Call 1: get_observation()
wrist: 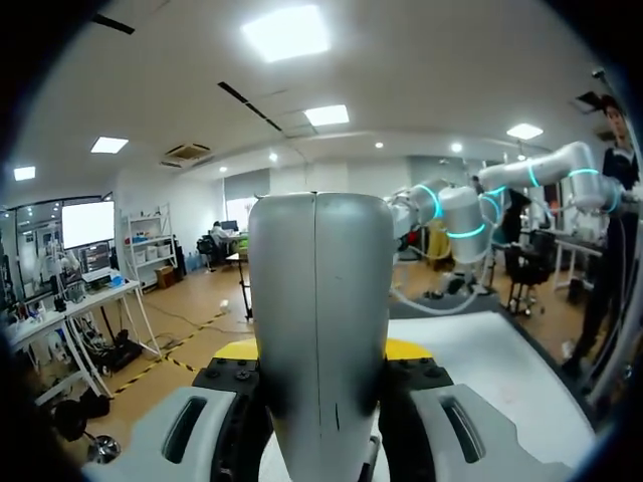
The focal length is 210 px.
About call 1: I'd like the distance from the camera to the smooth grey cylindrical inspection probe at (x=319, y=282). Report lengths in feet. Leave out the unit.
0.2
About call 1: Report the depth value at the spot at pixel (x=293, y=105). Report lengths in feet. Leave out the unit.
7.8
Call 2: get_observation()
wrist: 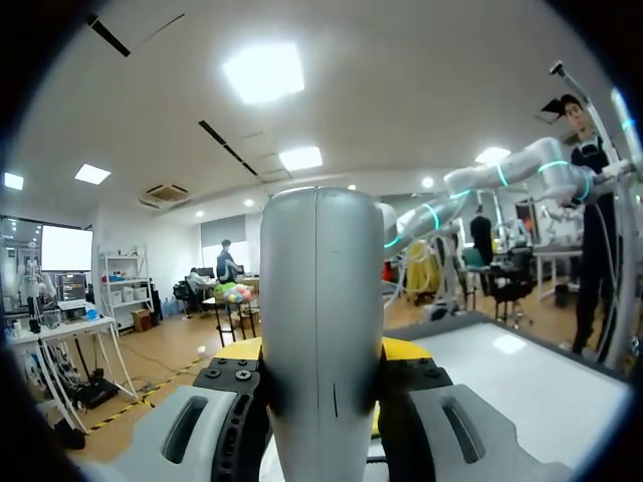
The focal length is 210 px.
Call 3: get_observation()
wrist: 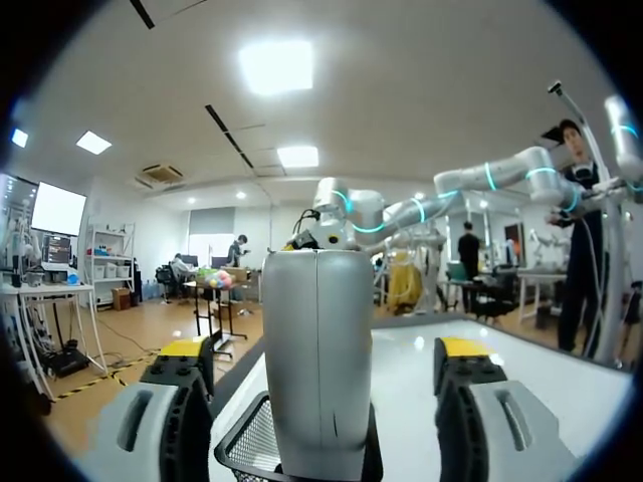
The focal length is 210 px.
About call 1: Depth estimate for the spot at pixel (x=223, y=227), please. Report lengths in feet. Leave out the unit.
17.5
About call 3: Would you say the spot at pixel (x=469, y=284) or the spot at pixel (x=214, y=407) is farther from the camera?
spot at pixel (x=469, y=284)
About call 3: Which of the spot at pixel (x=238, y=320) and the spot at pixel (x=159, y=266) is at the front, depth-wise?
spot at pixel (x=238, y=320)
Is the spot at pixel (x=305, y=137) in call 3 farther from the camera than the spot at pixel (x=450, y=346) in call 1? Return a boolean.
true
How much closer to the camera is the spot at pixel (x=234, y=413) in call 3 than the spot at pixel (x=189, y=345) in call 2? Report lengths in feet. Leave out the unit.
7.1
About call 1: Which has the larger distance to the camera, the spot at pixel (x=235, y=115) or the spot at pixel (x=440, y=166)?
spot at pixel (x=440, y=166)
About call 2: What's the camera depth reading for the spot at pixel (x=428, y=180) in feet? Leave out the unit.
14.1
